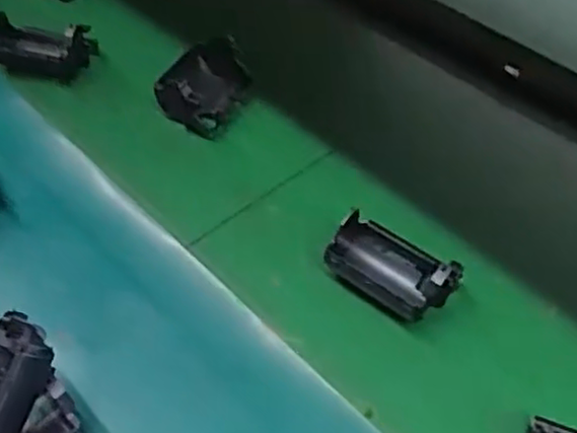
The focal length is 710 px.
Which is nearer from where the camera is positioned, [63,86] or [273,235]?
[273,235]

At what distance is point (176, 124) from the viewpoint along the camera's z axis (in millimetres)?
526

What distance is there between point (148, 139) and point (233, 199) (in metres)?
0.095

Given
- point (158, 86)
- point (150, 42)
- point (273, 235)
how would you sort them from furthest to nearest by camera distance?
point (150, 42) → point (158, 86) → point (273, 235)

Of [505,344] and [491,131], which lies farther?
[491,131]

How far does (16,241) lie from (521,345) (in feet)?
1.020

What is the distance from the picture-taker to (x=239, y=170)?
500mm

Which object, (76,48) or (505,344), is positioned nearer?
(505,344)

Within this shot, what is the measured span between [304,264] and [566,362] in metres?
0.161

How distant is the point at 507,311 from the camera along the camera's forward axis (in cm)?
43.4

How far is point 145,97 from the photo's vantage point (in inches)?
21.27

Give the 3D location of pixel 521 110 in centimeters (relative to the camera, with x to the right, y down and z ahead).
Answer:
(18.4, -8.4, 57.3)

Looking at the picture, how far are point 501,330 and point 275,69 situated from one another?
32.2 cm

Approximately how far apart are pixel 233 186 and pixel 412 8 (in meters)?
0.272

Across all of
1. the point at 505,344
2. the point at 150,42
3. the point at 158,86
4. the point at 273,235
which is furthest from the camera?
the point at 150,42

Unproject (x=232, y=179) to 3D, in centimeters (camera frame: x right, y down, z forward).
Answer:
(-3.9, -2.6, 49.9)

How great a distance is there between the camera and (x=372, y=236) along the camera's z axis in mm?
456

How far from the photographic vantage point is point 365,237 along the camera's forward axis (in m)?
0.454

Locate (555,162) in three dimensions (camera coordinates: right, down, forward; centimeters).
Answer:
(19.7, -4.0, 53.9)

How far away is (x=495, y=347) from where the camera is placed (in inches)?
16.43

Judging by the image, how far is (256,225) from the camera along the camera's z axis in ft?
1.556

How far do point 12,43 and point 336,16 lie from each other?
287 millimetres

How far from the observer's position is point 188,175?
1.693ft
